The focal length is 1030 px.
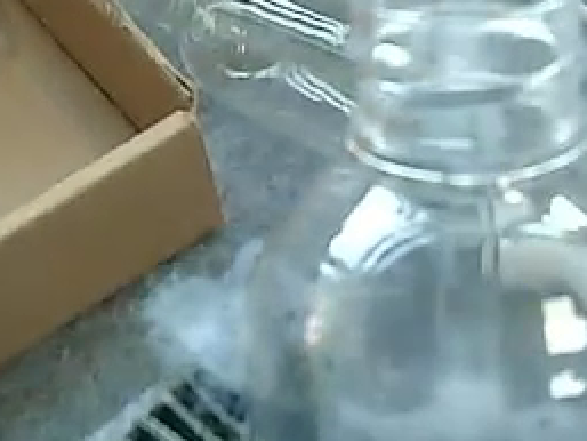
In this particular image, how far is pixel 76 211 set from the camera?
0.733 ft

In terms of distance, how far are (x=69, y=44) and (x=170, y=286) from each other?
0.267ft

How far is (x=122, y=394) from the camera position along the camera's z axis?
0.239 meters

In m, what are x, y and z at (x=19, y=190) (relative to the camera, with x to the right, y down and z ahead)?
(-0.071, -0.008, 0.276)

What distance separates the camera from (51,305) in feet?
0.792

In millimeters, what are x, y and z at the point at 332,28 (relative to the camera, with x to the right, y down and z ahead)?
(11, -56, 298)

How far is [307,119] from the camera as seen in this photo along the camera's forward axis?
0.279m

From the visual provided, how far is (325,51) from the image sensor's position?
29.3 cm

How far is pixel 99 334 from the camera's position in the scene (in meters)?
0.249

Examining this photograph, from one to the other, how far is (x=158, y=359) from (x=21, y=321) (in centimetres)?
3.2

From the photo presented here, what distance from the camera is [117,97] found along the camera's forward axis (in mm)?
275

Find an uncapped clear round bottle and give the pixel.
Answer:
(473, 266)

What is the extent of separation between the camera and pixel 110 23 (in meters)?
0.252
